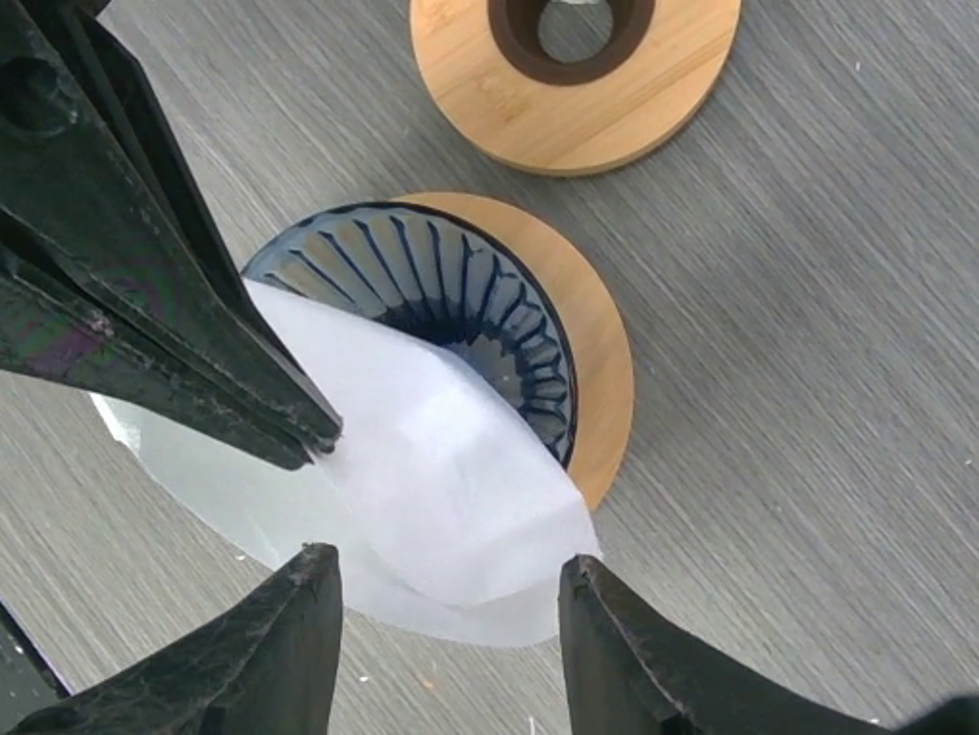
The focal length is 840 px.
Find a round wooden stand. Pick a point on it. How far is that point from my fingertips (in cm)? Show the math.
Where the fingertips would meet: at (447, 571), depth: about 14.9 cm
Round wooden stand: at (562, 118), depth: about 30.5 cm
Forward = object depth - fingertip depth = 30.5 - 14.9 = 15.6 cm
Right of the fingertips: about 3.9 cm
Down from the fingertips: about -14.7 cm
Total distance = sqrt(forward^2 + right^2 + down^2) = sqrt(15.6^2 + 3.9^2 + (-14.7)^2) = 21.8 cm
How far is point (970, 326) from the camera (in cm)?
30.8
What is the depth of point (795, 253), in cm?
31.8
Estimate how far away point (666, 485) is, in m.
0.337
